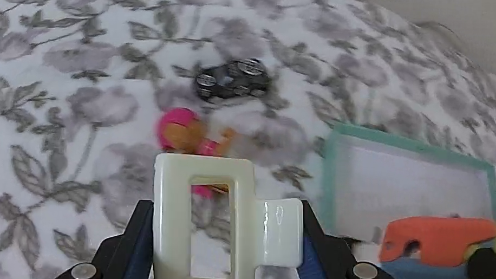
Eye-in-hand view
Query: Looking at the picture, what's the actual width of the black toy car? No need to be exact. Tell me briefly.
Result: Maybe 3 cm.
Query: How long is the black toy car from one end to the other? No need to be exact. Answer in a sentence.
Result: I make the black toy car about 7 cm.
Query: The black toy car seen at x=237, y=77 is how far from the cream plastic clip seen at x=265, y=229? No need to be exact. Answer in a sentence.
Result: The distance is about 21 cm.
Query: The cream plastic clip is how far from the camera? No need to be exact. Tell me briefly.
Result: Depth: 11 cm.
